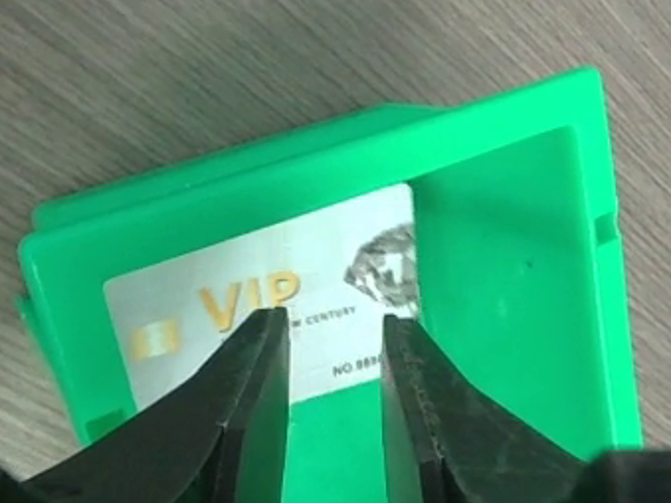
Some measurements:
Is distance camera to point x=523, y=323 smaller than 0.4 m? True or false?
True.
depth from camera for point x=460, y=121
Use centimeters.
The depth is 16.4 cm.
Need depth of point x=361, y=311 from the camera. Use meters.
The depth is 0.231 m.
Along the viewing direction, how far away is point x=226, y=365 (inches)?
Estimated at 4.7 in.
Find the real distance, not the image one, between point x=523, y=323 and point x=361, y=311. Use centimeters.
~4.3 cm
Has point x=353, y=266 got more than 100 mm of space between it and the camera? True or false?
True.
